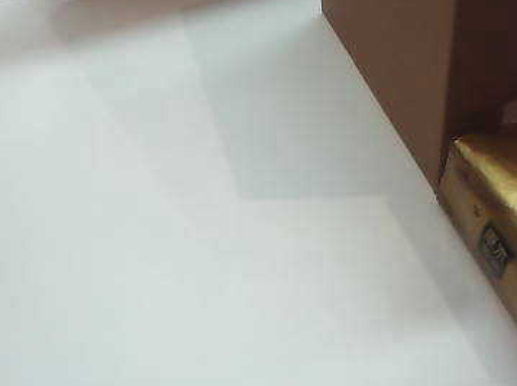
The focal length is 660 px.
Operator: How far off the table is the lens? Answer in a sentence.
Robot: The camera is 33.5 cm above the table.
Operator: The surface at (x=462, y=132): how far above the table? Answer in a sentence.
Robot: The surface at (x=462, y=132) is 5.4 cm above the table.
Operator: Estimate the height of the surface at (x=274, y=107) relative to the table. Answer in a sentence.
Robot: Relative to the table, the height of the surface at (x=274, y=107) is 0.0 cm.
